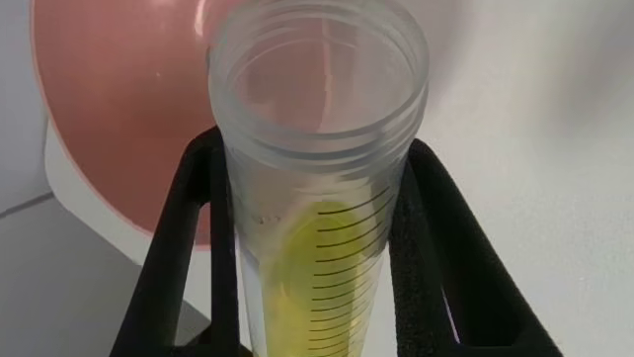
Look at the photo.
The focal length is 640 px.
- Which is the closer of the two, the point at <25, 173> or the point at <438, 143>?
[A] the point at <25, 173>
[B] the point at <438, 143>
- B
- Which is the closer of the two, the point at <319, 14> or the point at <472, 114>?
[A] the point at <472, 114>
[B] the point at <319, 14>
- B
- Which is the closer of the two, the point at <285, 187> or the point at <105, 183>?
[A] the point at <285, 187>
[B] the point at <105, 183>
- A
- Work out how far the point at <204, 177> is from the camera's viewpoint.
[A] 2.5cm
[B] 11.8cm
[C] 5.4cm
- B
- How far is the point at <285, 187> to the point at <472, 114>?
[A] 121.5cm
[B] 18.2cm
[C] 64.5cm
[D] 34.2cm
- B
